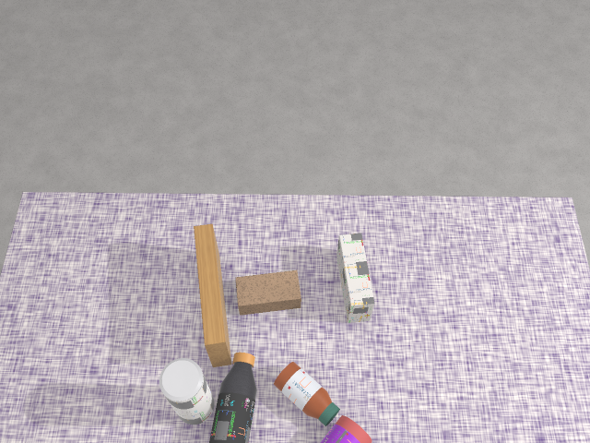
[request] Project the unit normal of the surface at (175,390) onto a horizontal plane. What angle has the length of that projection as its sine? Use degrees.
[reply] 1 deg
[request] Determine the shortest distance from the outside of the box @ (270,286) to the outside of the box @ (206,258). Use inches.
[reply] 0.8 inches
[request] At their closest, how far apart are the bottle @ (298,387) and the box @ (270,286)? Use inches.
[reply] 3.5 inches
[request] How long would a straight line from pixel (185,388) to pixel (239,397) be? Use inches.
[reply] 4.0 inches
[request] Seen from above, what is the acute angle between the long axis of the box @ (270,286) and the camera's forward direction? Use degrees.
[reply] 82 deg
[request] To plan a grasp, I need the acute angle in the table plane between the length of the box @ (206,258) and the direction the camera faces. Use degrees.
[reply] 9 deg
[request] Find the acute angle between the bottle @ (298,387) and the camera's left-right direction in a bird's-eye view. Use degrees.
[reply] 42 deg
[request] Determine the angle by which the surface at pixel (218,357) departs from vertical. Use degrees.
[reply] 0 deg
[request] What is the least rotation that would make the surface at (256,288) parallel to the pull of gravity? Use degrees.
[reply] 90 deg
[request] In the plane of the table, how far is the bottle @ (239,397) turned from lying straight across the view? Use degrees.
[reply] 82 deg
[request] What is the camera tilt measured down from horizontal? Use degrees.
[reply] 60 deg
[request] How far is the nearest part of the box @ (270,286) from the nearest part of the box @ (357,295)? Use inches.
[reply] 2.6 inches
